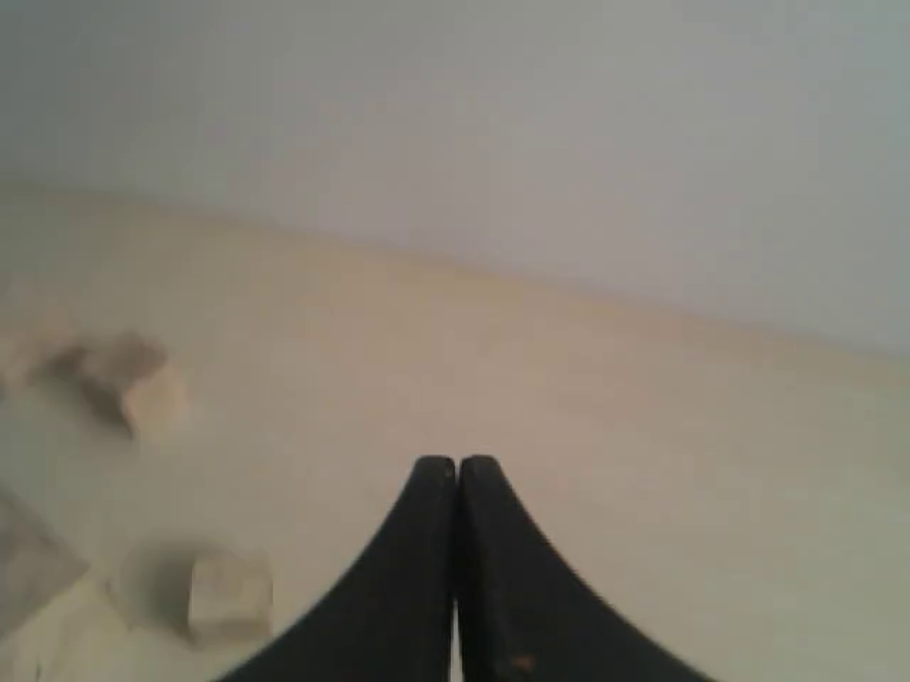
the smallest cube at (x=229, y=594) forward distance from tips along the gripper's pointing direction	23 centimetres.
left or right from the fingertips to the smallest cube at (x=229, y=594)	Left.
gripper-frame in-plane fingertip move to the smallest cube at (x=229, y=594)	Left: 13 centimetres / down: 23 centimetres.
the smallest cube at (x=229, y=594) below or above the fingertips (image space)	Below.
